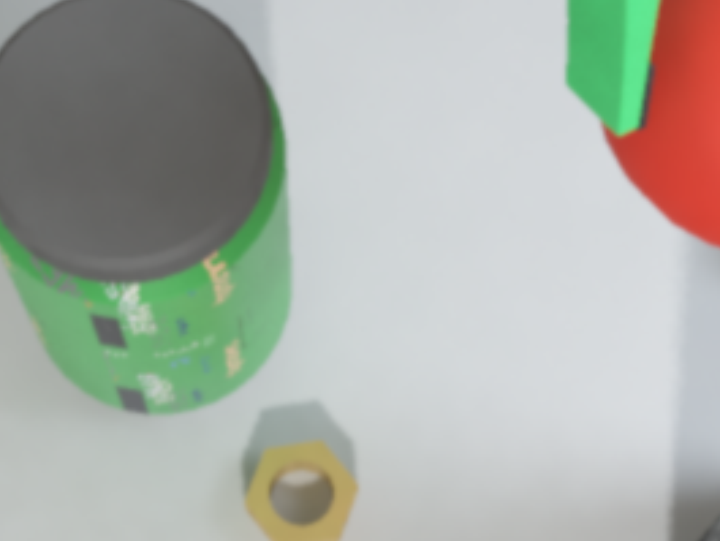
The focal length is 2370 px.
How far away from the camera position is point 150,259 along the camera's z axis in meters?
0.500

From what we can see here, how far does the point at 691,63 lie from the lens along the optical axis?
1.319 feet

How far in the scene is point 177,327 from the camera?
0.542 m

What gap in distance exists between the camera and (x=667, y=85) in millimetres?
406

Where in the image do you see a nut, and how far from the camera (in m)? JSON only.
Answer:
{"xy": [283, 466], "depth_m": 0.615}

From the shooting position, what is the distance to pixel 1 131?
507 mm

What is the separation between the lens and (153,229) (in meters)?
0.501

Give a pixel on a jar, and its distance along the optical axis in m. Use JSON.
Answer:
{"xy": [137, 197], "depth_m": 0.503}
